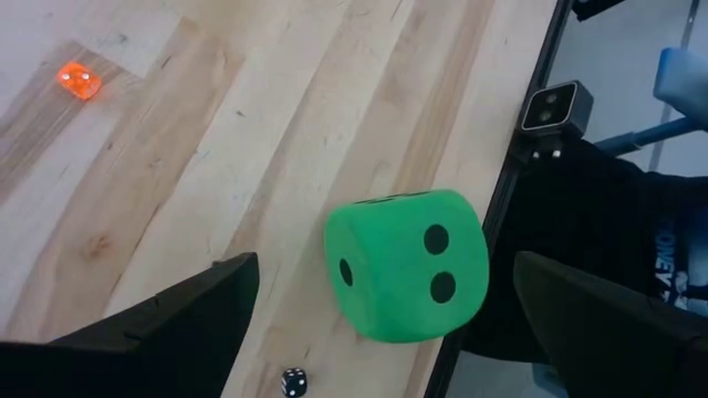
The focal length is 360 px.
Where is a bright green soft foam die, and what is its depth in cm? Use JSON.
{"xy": [404, 239], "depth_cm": 19.2}
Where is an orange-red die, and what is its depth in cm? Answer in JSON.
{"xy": [77, 79], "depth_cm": 19.3}
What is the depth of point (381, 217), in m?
0.20
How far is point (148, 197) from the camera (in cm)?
21.1
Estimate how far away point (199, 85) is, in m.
0.22
